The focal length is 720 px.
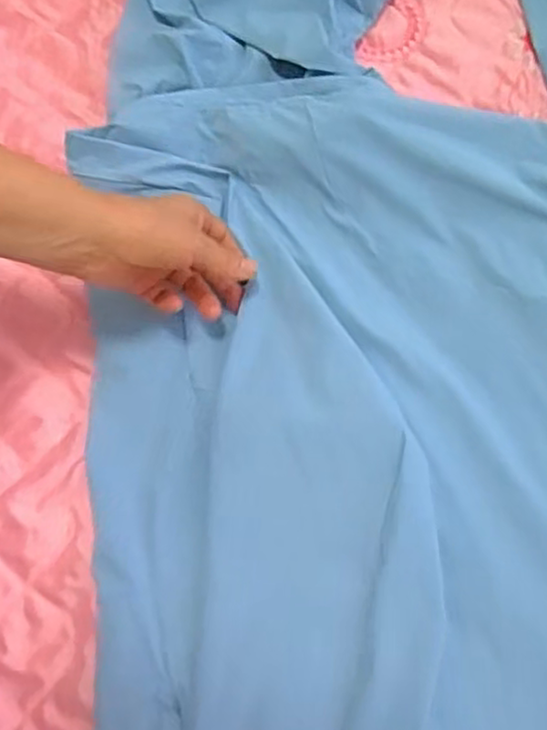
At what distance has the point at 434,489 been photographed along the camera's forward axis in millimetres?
492

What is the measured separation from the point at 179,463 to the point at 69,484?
79mm

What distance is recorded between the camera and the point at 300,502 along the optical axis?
1.637 ft

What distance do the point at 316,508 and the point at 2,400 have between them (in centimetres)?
24.4

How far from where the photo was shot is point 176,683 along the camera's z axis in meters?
0.494

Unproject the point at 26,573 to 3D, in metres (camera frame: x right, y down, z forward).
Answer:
(-0.157, 0.133, 0.540)

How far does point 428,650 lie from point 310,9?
492 millimetres

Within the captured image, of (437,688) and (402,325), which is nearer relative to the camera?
(437,688)

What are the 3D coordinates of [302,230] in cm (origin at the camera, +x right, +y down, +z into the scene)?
(2.4, -10.4, 54.4)

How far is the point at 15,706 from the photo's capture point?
52.9 centimetres

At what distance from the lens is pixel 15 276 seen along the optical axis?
1.954 ft

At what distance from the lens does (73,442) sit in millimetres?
559

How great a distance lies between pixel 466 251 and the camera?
527 millimetres

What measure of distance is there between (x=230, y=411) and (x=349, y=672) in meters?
0.184

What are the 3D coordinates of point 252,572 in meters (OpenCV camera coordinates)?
(-0.009, 0.131, 0.497)

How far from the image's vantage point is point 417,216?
0.532 m

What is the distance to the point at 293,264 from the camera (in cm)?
53.8

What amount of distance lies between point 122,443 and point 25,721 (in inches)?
7.00

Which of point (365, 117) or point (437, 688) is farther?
point (365, 117)

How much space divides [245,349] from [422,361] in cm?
12.8
